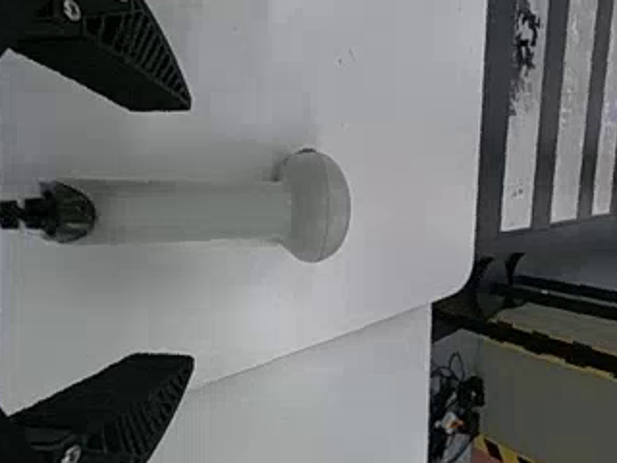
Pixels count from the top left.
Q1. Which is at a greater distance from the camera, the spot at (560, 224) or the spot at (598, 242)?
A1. spot at (598, 242)

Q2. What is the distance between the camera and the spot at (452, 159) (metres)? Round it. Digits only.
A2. 0.4

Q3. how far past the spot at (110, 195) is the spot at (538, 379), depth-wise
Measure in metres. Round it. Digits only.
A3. 1.7

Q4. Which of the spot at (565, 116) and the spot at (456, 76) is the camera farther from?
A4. spot at (565, 116)

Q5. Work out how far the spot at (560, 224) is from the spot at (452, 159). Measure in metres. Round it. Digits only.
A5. 2.8

